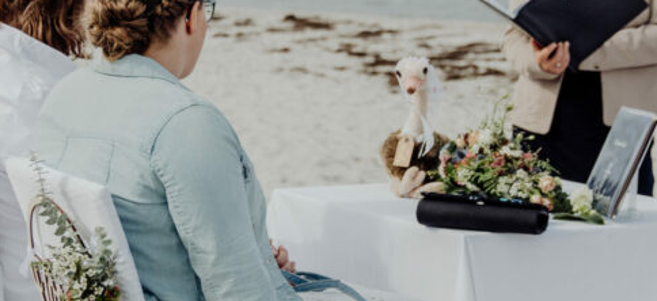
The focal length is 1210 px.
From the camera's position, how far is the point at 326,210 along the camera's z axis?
3.31m

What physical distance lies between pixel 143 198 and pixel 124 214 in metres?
0.05

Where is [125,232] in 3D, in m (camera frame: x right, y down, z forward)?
(-0.36, 0.14, 2.12)

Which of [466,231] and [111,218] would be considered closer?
[111,218]

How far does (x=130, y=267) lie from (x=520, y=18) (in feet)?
6.26

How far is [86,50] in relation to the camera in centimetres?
302

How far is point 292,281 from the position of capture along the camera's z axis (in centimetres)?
258

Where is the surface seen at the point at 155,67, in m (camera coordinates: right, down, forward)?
(-0.32, -0.15, 2.23)

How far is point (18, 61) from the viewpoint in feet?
9.46

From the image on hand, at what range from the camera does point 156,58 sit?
7.51ft

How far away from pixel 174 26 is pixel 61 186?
1.34 ft

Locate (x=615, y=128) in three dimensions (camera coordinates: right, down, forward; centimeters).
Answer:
(76, -6, 321)

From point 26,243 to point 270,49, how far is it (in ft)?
49.9

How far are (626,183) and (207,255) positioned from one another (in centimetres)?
131

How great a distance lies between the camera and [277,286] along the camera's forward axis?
236 centimetres

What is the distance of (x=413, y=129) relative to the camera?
10.8 ft

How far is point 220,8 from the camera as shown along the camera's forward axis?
98.4 feet

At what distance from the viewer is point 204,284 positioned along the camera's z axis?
2.10 meters

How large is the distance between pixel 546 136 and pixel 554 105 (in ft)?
0.37
